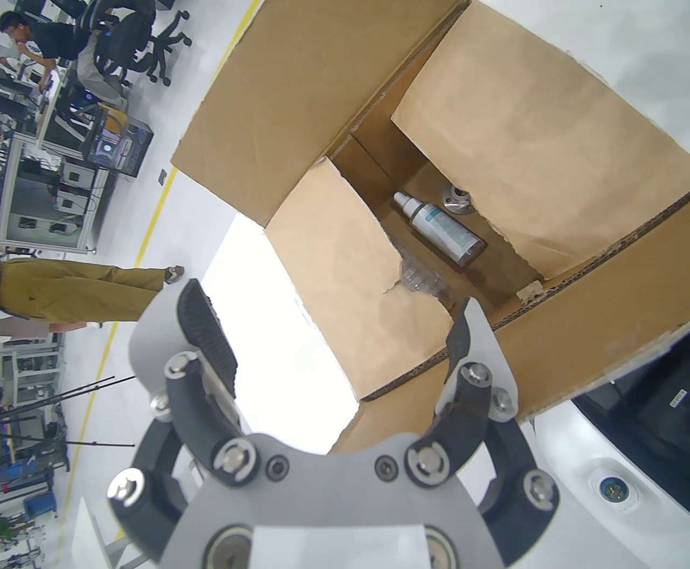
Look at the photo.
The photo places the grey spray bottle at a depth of 0.332 m.
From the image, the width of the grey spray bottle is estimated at 0.040 m.
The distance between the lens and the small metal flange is 0.341 m.
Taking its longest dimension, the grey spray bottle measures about 0.143 m.
